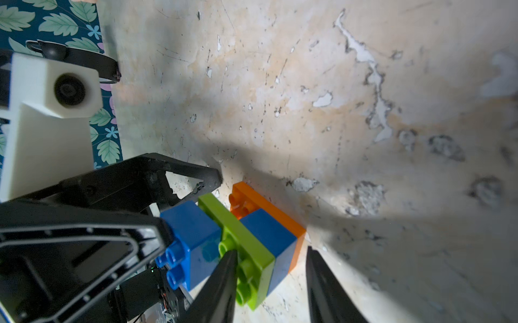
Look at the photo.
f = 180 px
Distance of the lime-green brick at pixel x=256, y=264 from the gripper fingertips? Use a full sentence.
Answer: The straight-line distance between the gripper tips and the lime-green brick at pixel x=256, y=264 is 0.5 inches.
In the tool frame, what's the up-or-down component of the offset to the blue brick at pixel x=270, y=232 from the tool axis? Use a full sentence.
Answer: To line the gripper up with the blue brick at pixel x=270, y=232 in its own frame, it must move 0.3 inches up.
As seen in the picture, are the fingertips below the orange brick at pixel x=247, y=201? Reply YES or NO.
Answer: YES.
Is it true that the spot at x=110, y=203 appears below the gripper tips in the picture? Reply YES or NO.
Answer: NO.
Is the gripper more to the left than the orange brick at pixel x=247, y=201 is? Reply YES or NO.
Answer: NO
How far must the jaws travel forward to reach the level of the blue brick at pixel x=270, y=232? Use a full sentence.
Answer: Measured along the approach axis, the fingertips are short of the blue brick at pixel x=270, y=232 by 0.5 inches.
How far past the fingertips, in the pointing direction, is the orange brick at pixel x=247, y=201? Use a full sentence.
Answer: In the pointing direction, the distance still to close between the jaws and the orange brick at pixel x=247, y=201 is 1.5 inches.
